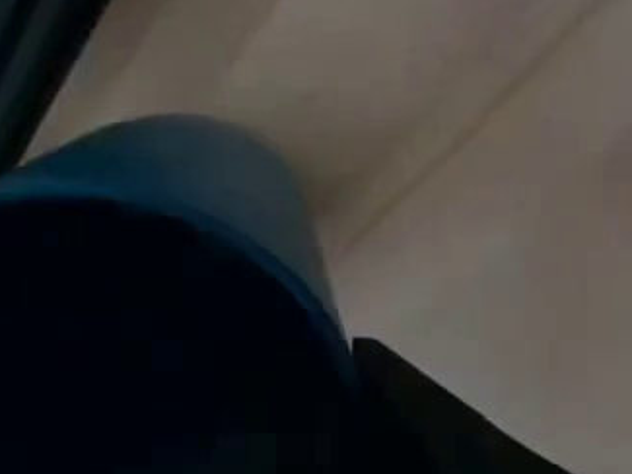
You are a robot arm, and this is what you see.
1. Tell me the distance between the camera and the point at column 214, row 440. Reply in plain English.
The depth is 0.137 metres.
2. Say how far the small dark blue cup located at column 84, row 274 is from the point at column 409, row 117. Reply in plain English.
I get 0.094 metres.
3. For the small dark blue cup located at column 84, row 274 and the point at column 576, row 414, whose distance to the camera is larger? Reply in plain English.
The point at column 576, row 414 is further.
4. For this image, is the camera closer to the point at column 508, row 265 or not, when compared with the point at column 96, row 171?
No.
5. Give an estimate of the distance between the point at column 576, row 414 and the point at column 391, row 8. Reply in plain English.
The distance is about 0.123 metres.
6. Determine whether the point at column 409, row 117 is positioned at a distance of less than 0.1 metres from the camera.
No.
